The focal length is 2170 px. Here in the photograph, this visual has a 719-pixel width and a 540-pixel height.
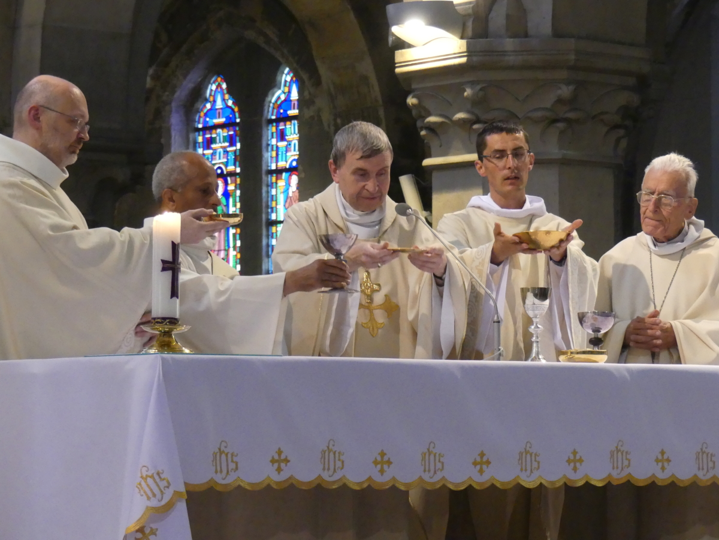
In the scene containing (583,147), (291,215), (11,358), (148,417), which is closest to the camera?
(148,417)

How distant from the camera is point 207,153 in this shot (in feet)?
78.7

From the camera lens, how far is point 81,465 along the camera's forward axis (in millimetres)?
5566

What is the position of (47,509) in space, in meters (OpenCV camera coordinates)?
(-0.82, 0.63, 5.68)

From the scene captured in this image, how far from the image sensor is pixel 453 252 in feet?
27.1

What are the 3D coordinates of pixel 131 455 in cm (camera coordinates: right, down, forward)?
(-56, 45, 528)

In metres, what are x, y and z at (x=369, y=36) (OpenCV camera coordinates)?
(0.08, -1.91, 17.77)

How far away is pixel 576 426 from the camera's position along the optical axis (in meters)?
6.11

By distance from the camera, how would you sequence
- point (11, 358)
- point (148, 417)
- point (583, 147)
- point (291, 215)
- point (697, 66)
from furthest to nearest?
1. point (697, 66)
2. point (583, 147)
3. point (291, 215)
4. point (11, 358)
5. point (148, 417)

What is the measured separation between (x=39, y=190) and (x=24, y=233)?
0.35m

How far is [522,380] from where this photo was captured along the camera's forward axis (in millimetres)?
6026

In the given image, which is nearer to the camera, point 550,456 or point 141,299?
point 550,456

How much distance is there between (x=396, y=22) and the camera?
1274 centimetres

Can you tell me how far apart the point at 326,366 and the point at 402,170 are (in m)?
12.1

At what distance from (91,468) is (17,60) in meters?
11.4

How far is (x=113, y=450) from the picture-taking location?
546 centimetres

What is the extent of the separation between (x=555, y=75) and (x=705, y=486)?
5.63 m

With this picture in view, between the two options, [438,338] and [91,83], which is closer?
[438,338]

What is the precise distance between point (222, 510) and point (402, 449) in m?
0.67

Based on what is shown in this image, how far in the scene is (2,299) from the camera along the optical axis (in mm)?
7375

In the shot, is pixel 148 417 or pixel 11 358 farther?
pixel 11 358

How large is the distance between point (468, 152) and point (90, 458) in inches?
294

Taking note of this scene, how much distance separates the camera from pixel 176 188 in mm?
9187
